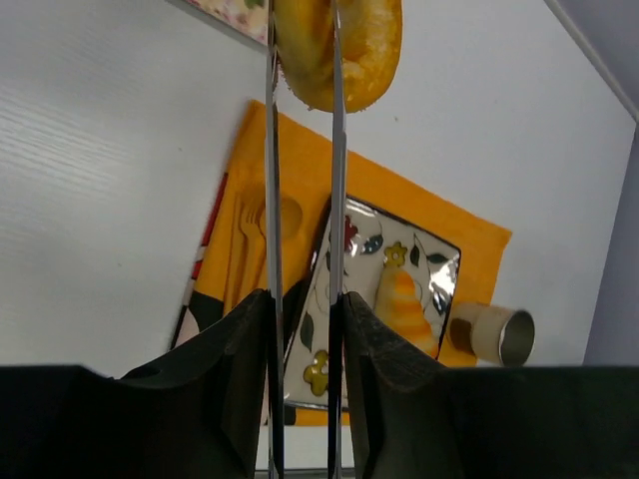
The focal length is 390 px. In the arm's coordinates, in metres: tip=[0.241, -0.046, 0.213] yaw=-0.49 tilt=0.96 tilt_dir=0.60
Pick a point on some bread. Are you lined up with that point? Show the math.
Bread: pixel (371, 22)
Going straight down, the gripper lands at: (180, 250)
Error right in the image ≈ 0.039 m
Error up in the image ≈ 0.112 m
Image right, in the arm's axes = (cos(yaw), sin(yaw)) = (cos(-0.49), sin(-0.49)) = (0.882, -0.471)
Image up, in the arm's axes = (-sin(yaw), cos(yaw)) = (0.471, 0.882)
Move = error right * image right + error up * image up = 0.039 * (0.882, -0.471) + 0.112 * (0.471, 0.882) = (0.087, 0.080) m
Target = tip + move = (0.241, -0.046) + (0.087, 0.080) = (0.328, 0.034) m
Length of the move = sqrt(0.087^2 + 0.080^2) = 0.118 m
Lined up (within 0.02 m)? 0.118 >= 0.02, so no
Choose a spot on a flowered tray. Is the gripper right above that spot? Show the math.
Flowered tray: pixel (402, 268)
Going straight down, the gripper lands at: (180, 250)
Error right in the image ≈ 0.241 m
Error up in the image ≈ -0.035 m
Image right, in the arm's axes = (cos(yaw), sin(yaw)) = (cos(-0.49), sin(-0.49)) = (0.882, -0.471)
Image up, in the arm's axes = (-sin(yaw), cos(yaw)) = (0.471, 0.882)
Move = error right * image right + error up * image up = 0.241 * (0.882, -0.471) + (-0.035) * (0.471, 0.882) = (0.196, -0.144) m
Target = tip + move = (0.241, -0.046) + (0.196, -0.144) = (0.437, -0.190) m
Length of the move = sqrt(0.196^2 + (-0.144)^2) = 0.243 m
Lined up (within 0.02 m)? 0.243 >= 0.02, so no
